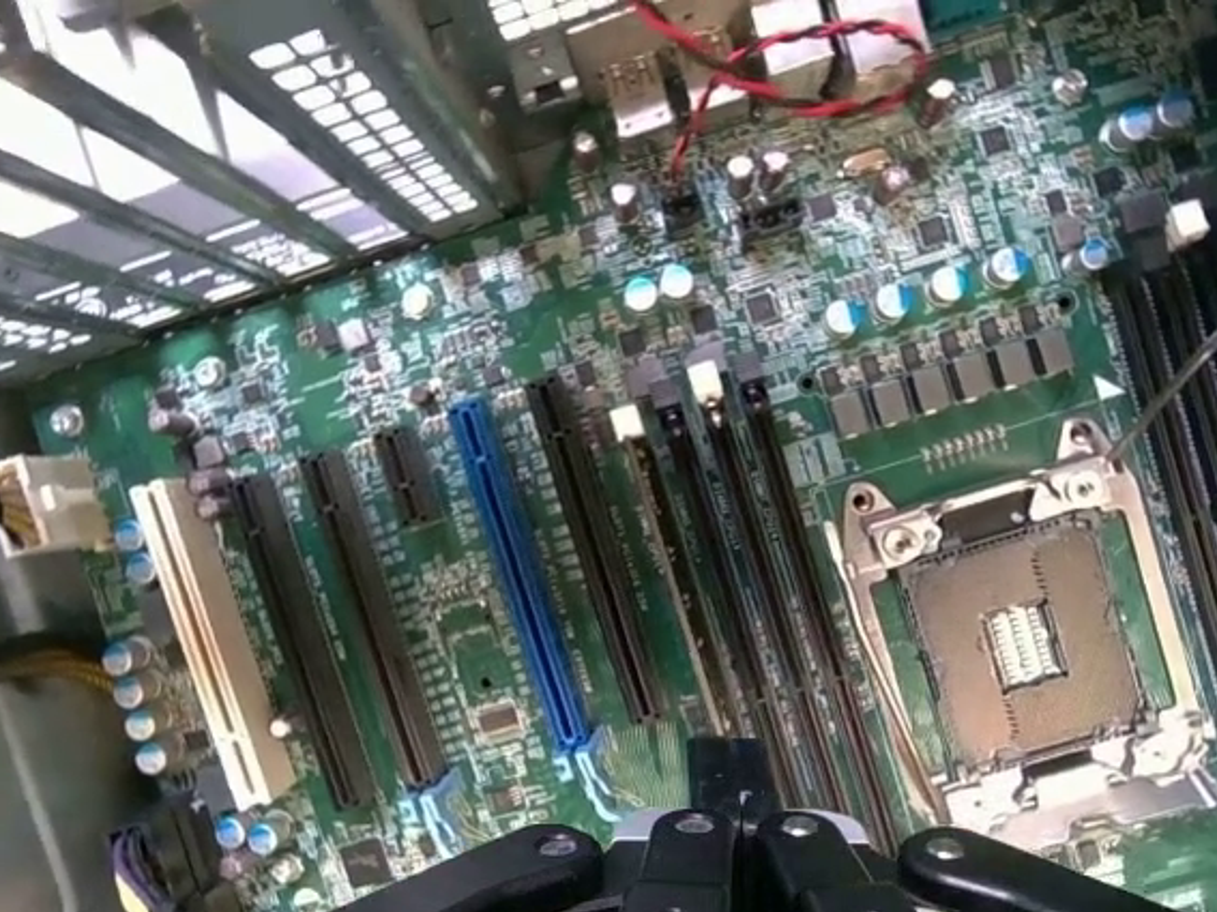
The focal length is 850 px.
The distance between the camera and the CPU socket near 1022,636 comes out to 21 centimeters.
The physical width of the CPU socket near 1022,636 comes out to 8 centimeters.
